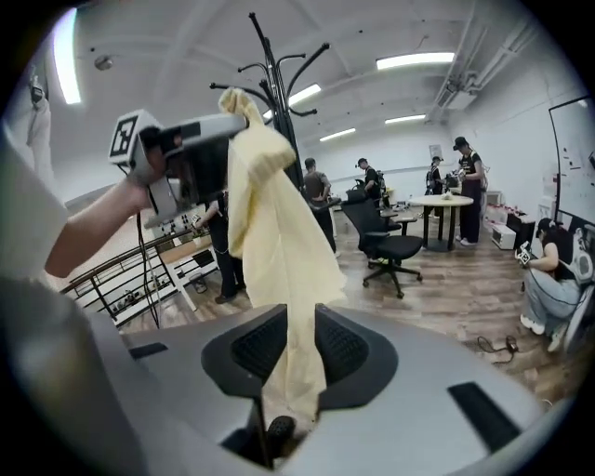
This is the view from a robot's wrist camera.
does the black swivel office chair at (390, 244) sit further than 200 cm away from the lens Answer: No
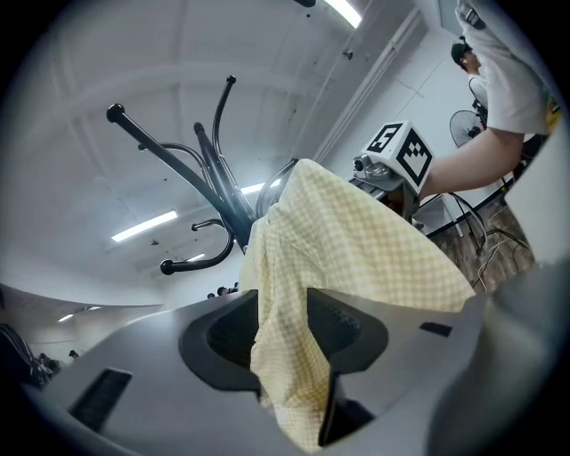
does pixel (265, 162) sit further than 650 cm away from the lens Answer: No
